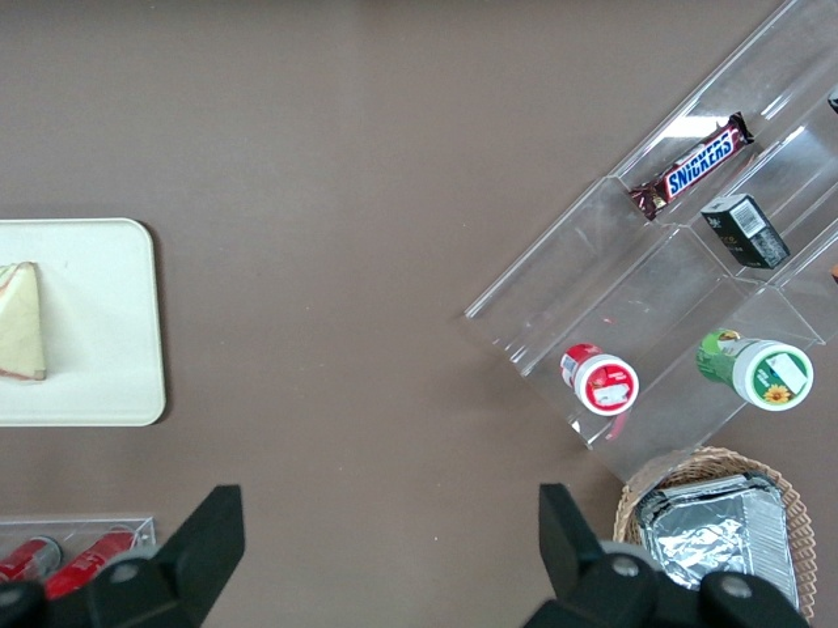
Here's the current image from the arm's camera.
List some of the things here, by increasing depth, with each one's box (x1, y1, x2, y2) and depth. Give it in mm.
- white red bottle: [560, 343, 639, 416], 418 mm
- small black box: [701, 194, 790, 270], 460 mm
- chocolate bar: [630, 113, 753, 220], 521 mm

